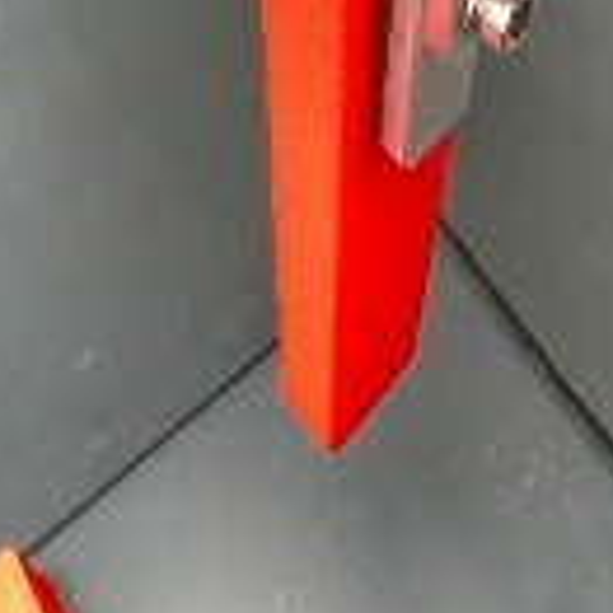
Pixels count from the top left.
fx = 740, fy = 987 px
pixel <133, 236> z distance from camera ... 377 mm
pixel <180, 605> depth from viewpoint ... 376 mm
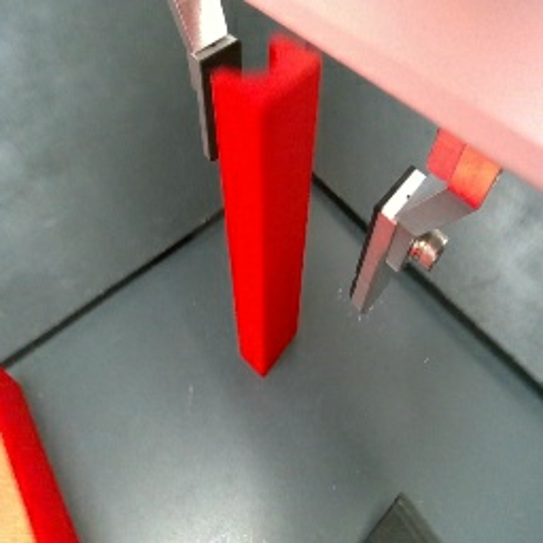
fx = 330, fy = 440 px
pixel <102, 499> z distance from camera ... 190 mm
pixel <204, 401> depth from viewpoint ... 217 mm
